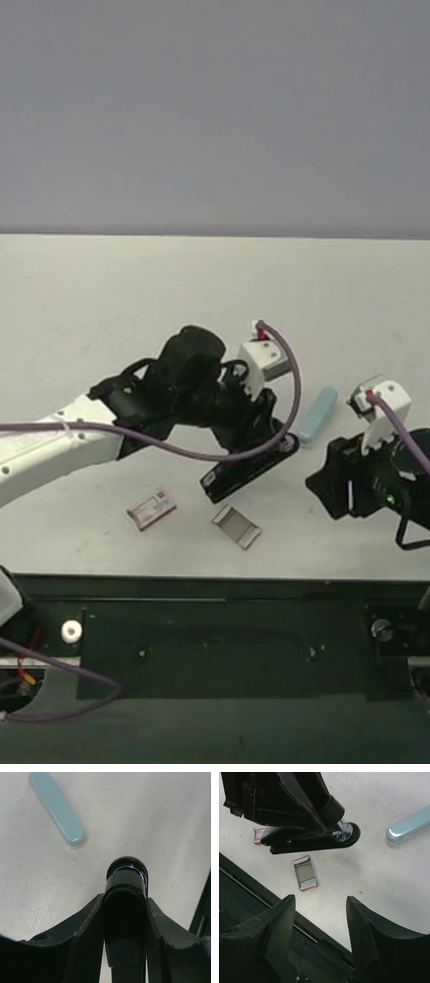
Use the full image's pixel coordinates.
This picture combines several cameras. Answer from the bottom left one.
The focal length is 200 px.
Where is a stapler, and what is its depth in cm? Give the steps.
Pixel: (56, 806)
Opposite edges: (47, 812), (67, 800)
Apparent span = √((67 − 47)² + (812 − 800)²) = 23 px
Physical span ≈ 3.0 cm
Depth = focal length × physical span ÷ apparent span = 200 × 3.0 ÷ 23 = 26.1 cm
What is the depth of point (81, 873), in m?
0.30
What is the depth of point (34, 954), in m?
0.04
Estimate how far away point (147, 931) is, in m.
0.12
